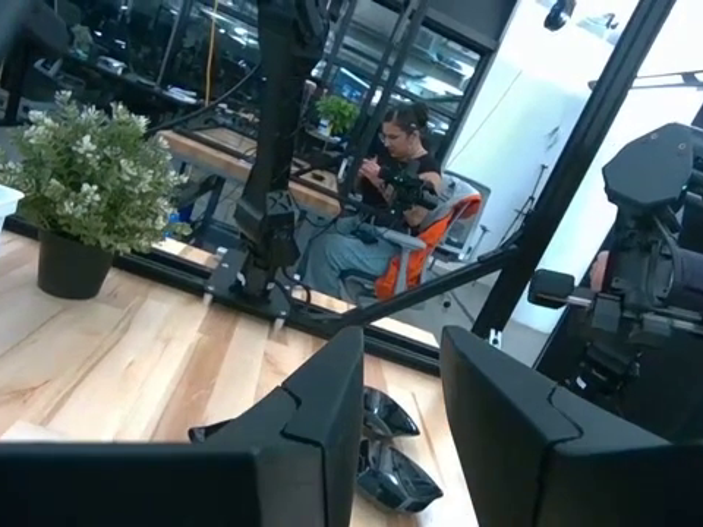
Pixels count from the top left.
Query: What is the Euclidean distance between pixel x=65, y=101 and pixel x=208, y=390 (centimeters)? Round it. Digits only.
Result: 33
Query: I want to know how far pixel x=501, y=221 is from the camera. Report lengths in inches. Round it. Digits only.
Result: 139
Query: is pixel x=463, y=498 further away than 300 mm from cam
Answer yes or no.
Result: Yes.
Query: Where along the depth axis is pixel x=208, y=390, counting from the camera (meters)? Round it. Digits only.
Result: 0.49
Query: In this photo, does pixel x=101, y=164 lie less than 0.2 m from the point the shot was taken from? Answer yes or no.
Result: No.
